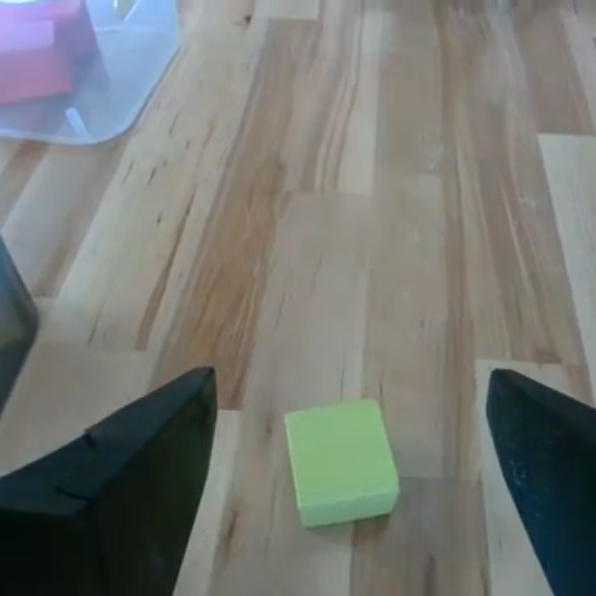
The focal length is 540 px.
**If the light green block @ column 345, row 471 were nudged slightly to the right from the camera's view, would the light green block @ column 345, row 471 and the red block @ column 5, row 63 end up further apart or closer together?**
Further apart.

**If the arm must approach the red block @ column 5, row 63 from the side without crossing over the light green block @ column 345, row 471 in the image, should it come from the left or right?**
Left.

